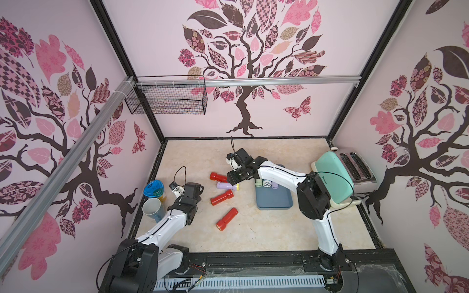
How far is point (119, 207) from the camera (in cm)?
84.0
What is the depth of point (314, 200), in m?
0.538
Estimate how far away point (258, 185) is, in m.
0.974
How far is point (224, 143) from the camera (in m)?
1.213
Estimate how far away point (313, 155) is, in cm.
116.9
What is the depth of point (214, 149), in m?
1.176
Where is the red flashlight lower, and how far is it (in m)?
(220, 225), 0.822 m
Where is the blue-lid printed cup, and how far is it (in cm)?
(154, 188), 87.9 cm
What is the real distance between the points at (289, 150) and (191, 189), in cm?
72.4
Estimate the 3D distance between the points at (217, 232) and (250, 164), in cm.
38.6
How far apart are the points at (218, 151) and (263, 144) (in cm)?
31.2
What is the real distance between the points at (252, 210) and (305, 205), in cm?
40.6
